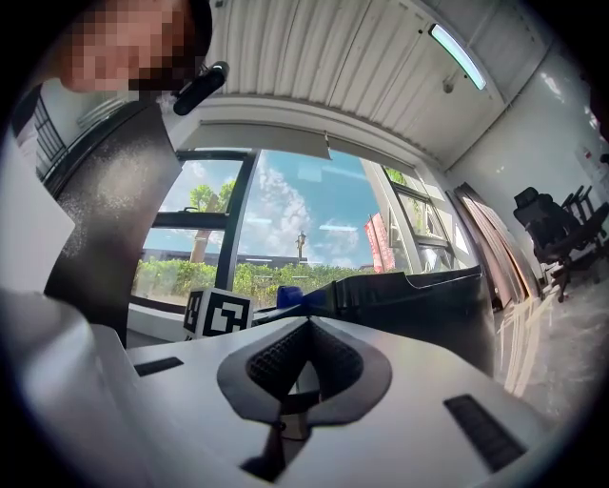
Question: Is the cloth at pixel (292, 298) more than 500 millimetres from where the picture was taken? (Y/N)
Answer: N.

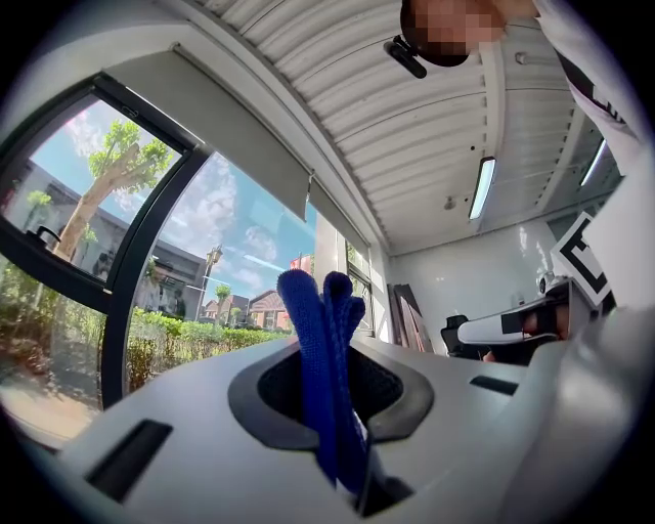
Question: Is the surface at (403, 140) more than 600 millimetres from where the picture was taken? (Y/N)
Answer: Y.

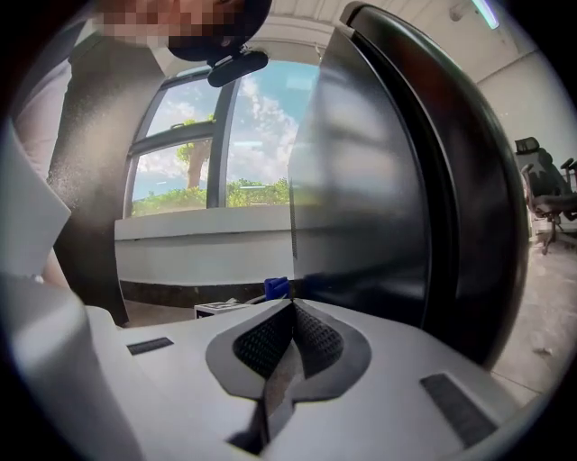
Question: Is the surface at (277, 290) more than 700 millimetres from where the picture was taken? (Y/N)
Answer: N.

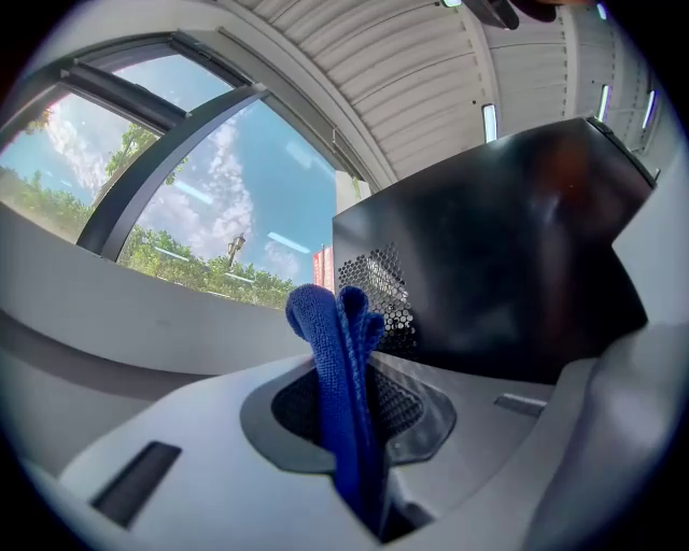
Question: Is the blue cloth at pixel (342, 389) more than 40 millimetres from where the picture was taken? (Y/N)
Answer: Y.

